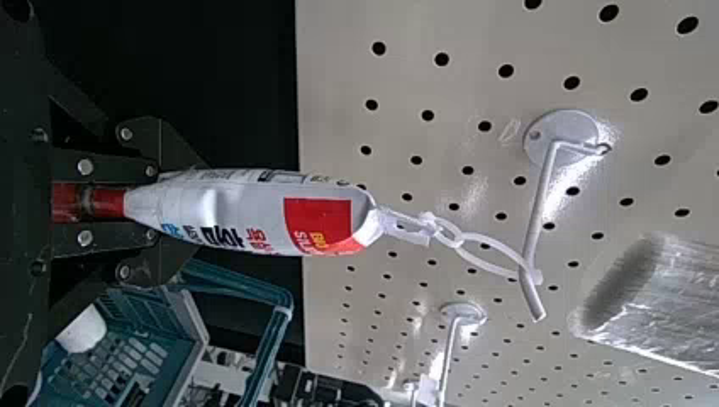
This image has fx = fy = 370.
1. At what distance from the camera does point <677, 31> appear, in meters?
0.142 m
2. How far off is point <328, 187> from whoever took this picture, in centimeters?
10.3 cm
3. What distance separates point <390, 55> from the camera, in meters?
0.170 m
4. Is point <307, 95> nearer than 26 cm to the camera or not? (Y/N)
Y
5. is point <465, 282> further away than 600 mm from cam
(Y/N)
N
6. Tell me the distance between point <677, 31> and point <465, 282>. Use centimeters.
18.9 cm
